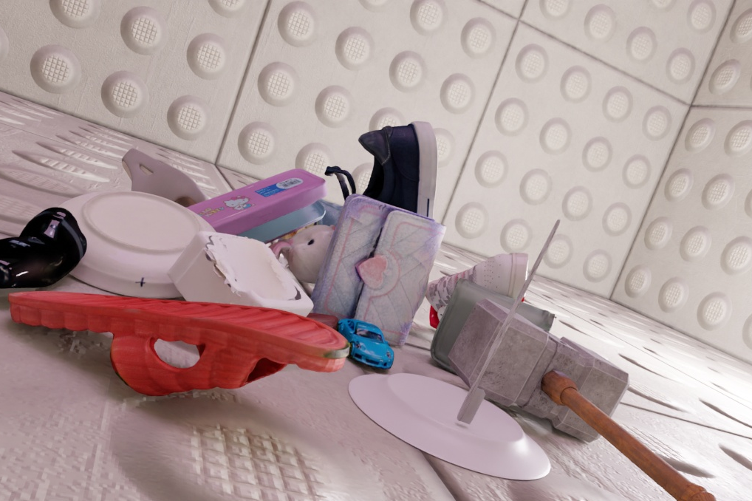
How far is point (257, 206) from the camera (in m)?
0.82
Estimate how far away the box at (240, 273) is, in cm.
62.2
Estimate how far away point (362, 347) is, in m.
0.70
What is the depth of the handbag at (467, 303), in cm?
80.2
